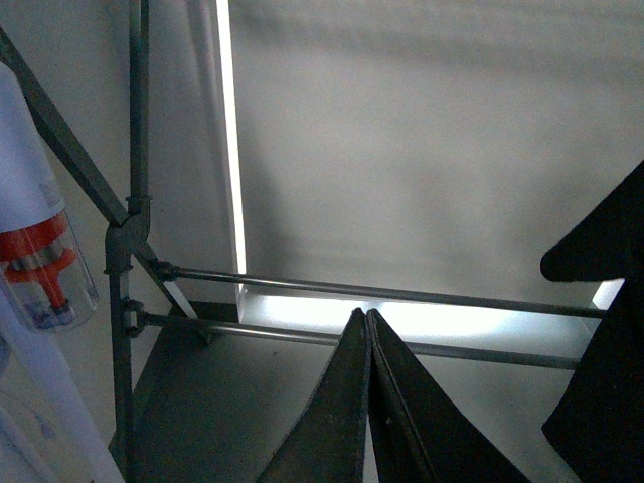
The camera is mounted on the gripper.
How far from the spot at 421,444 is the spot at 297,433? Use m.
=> 0.019 metres
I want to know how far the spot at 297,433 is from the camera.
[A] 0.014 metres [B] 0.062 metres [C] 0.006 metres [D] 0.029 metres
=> [B] 0.062 metres
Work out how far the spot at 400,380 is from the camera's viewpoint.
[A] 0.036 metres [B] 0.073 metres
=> [B] 0.073 metres
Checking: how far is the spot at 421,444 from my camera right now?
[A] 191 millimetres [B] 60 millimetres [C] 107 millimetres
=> [B] 60 millimetres
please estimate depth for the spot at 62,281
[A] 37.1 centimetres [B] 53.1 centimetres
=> [B] 53.1 centimetres
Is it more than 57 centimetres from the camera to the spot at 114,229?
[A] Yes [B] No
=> [A] Yes
